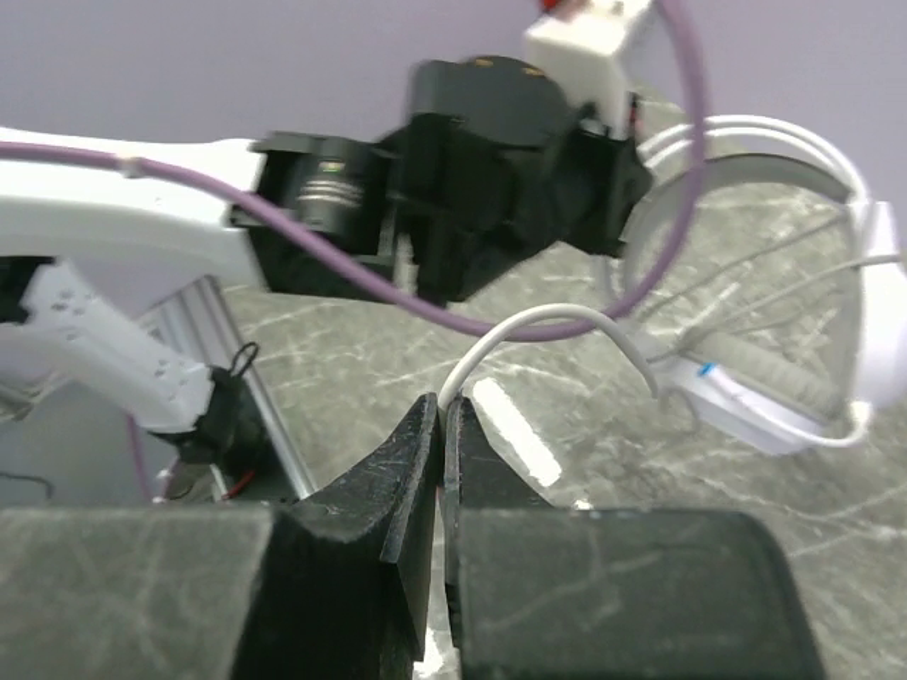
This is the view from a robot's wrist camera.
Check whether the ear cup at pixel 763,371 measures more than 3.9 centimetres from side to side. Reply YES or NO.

NO

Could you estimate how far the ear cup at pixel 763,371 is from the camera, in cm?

around 32.6 centimetres

